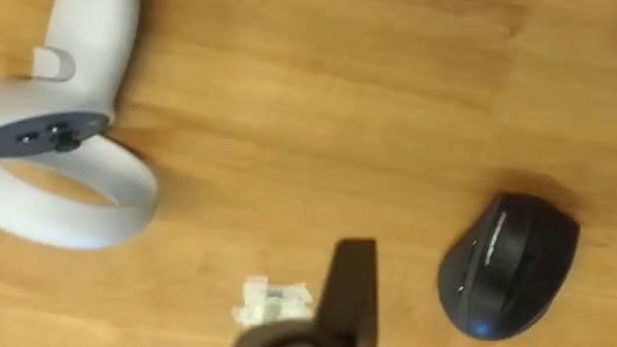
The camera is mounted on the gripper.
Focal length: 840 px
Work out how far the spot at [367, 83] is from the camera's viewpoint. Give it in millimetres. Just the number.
445
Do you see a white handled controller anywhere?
Yes.
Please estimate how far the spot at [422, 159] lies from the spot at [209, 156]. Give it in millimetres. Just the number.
116
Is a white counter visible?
No.
